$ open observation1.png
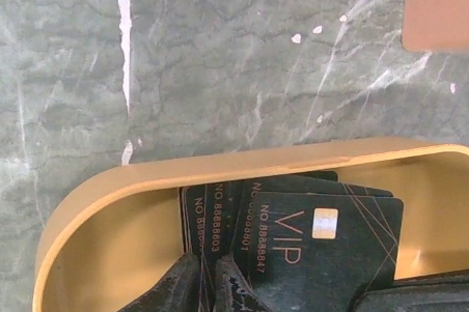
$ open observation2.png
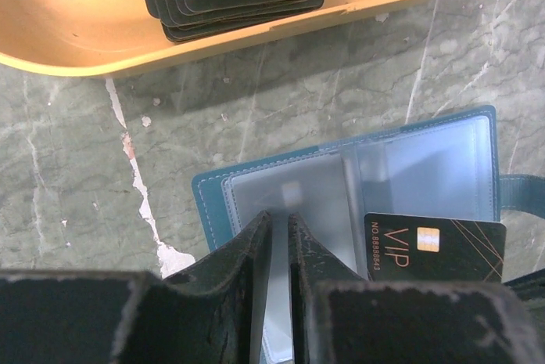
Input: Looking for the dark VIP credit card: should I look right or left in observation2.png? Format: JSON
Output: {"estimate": "right"}
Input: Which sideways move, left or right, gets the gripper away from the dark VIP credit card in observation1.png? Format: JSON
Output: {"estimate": "left"}
